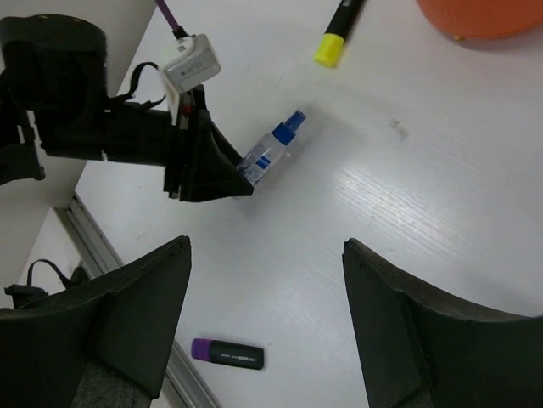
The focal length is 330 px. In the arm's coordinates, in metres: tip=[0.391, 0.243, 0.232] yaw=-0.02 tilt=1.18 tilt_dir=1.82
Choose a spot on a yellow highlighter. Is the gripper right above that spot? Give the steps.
Yellow highlighter: pixel (340, 27)
Spot straight below the gripper: (395, 263)
Gap right in the picture ≈ -0.033 m
Gap up in the picture ≈ 0.263 m
Picture right, in the arm's axes = (cos(yaw), sin(yaw)) = (cos(-0.02), sin(-0.02)) = (1.000, -0.020)
Picture up, in the arm's axes = (-sin(yaw), cos(yaw)) = (0.020, 1.000)
Move = gap right · picture right + gap up · picture up = -0.033 · (1.000, -0.020) + 0.263 · (0.020, 1.000) = (-0.028, 0.264) m
New position = tip + move = (0.391, 0.243) + (-0.028, 0.264) = (0.363, 0.507) m
Distance to move = √((-0.028)² + 0.264²) = 0.265 m
Lined up (within 0.02 m)? 0.265 ≥ 0.02, so no
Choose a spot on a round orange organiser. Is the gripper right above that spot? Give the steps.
Round orange organiser: pixel (467, 19)
Spot straight below the gripper: (395, 263)
Gap right in the picture ≈ 0.089 m
Gap up in the picture ≈ 0.203 m
Picture right, in the arm's axes = (cos(yaw), sin(yaw)) = (cos(-0.02), sin(-0.02)) = (1.000, -0.020)
Picture up, in the arm's axes = (-sin(yaw), cos(yaw)) = (0.020, 1.000)
Move = gap right · picture right + gap up · picture up = 0.089 · (1.000, -0.020) + 0.203 · (0.020, 1.000) = (0.093, 0.201) m
New position = tip + move = (0.391, 0.243) + (0.093, 0.201) = (0.484, 0.444) m
Distance to move = √(0.093² + 0.201²) = 0.221 m
Lined up (within 0.02 m)? 0.221 ≥ 0.02, so no
